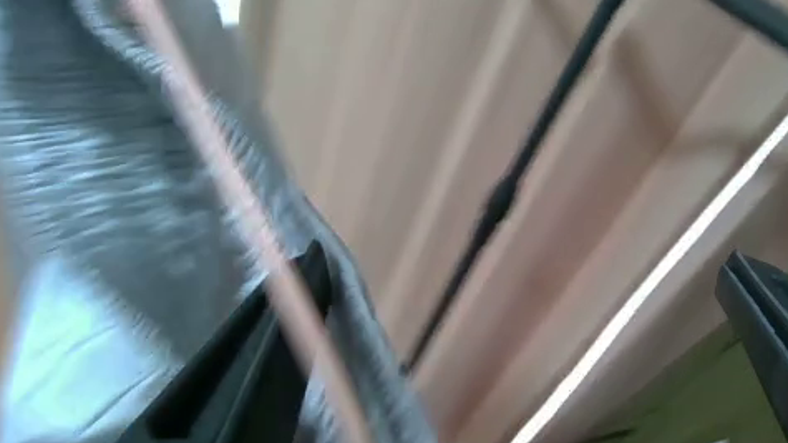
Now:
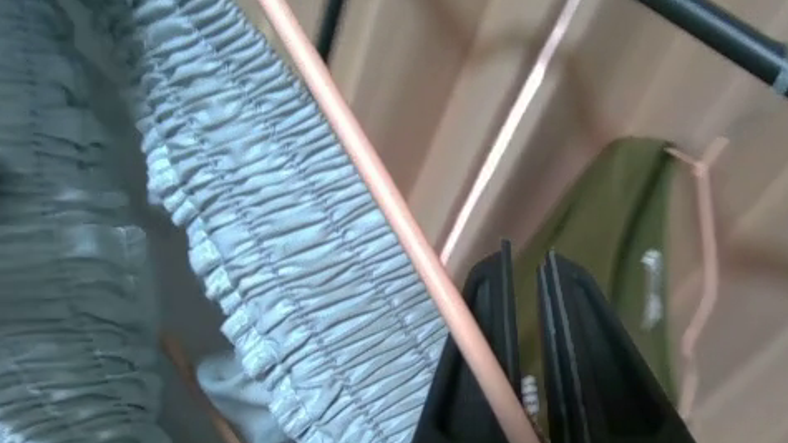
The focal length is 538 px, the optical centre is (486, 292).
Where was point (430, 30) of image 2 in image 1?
[638, 120]
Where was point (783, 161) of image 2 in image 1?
out of view
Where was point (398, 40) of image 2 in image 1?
[603, 125]
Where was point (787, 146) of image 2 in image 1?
out of view
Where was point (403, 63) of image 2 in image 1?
[603, 147]
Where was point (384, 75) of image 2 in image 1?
[580, 154]
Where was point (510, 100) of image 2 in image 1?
[708, 196]
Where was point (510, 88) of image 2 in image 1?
[710, 185]
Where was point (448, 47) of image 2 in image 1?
[654, 138]
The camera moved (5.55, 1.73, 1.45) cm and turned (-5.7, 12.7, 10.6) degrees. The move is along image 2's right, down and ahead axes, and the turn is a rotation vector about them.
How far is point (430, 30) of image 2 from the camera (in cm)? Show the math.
In image 1: (638, 120)
Lens distortion: small
Without the rotation = (638, 120) rotated by (5.7, -12.7, -10.6) degrees = (480, 51)
Disparity in x = 480 - 430 = 50 px
Pixels from centre = 480 - 486 = -6 px
Depth = (focal length * move right - pixels from centre * move ahead) / disparity = (538 * 5.55 - (-6) * 1.45) / 50 = (2985.9 - (-8.7)) / 50 = 2994.6 / 50 = 59.9 cm
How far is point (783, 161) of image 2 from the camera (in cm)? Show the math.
In image 1: out of view, so can't triangulate
Estimated depth ≈ 50.4 cm
